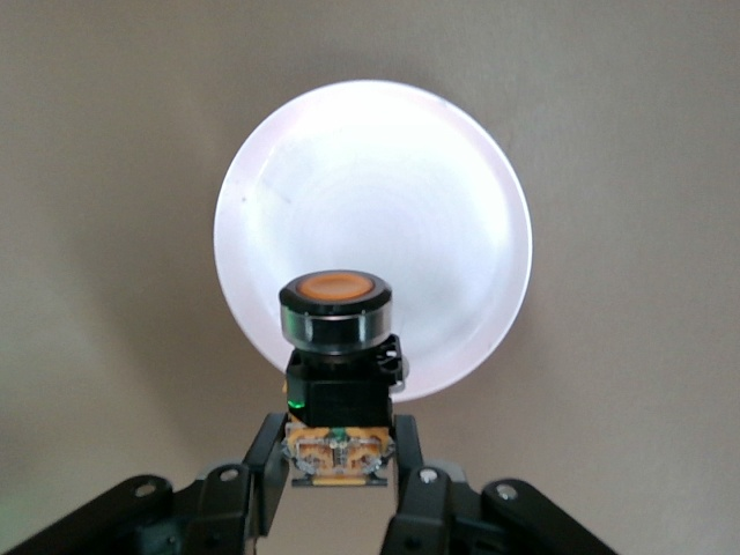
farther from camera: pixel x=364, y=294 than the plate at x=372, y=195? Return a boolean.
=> False
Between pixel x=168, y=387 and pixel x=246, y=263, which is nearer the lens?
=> Pixel x=246, y=263.
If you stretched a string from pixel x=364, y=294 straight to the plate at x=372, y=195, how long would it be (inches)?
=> 5.2 inches.
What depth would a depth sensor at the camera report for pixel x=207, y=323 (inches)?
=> 12.2 inches.
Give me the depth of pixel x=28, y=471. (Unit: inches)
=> 14.7 inches.
